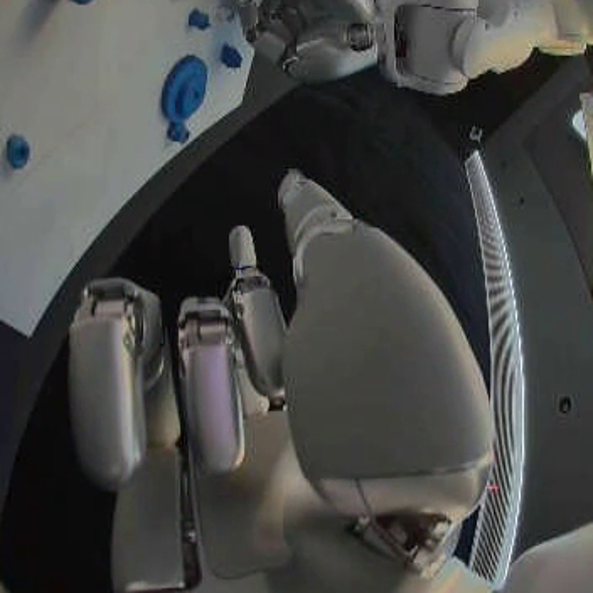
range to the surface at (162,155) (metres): 0.2
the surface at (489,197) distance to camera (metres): 1.4
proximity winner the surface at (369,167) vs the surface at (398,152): surface at (369,167)
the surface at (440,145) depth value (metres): 1.6
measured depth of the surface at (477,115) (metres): 1.5
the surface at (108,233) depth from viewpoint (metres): 0.2
